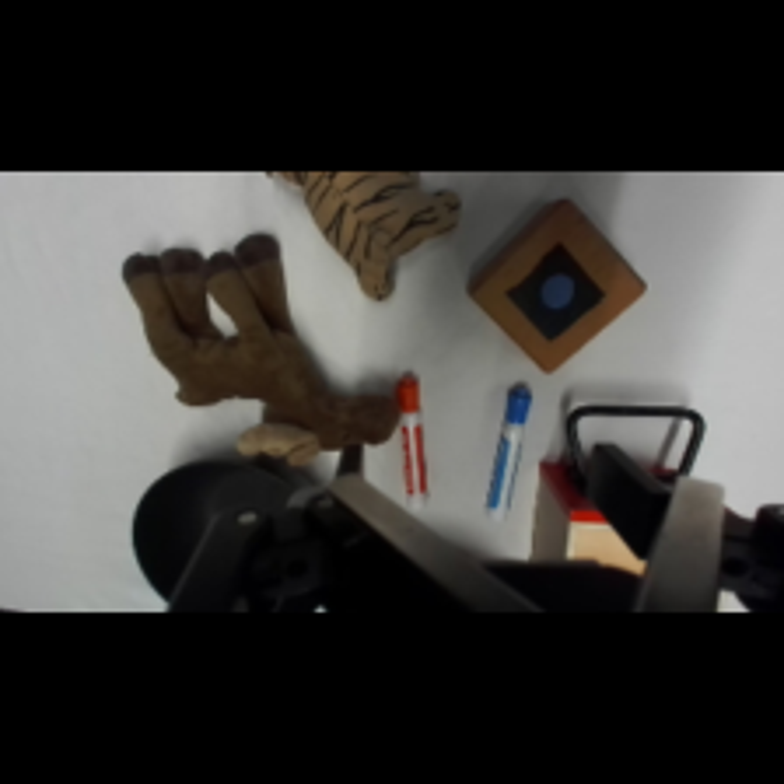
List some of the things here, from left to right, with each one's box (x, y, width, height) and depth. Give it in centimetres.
1. brown plush moose: [122, 234, 277, 232]; 31.7 cm
2. black bowl: [133, 462, 161, 136]; 39.3 cm
3. tiger plush toy: [276, 172, 186, 129]; 25.5 cm
4. red marker: [396, 374, 31, 137]; 35.6 cm
5. wooden box: [469, 200, 175, 171]; 29.6 cm
6. blue marker: [486, 385, 46, 137]; 35.1 cm

